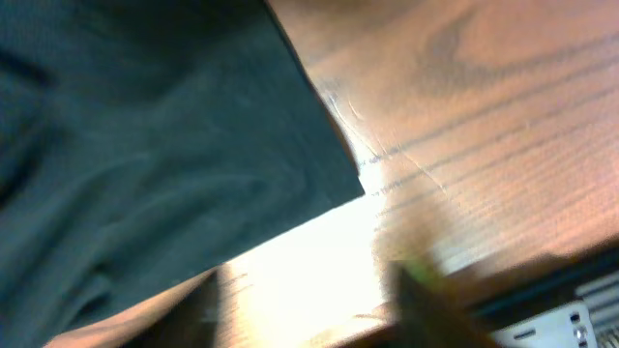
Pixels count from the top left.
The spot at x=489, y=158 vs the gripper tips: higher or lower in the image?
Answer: higher
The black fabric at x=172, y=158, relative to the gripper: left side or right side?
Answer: left
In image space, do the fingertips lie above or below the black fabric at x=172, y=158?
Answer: below
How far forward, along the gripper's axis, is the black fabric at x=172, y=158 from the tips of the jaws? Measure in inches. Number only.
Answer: 4
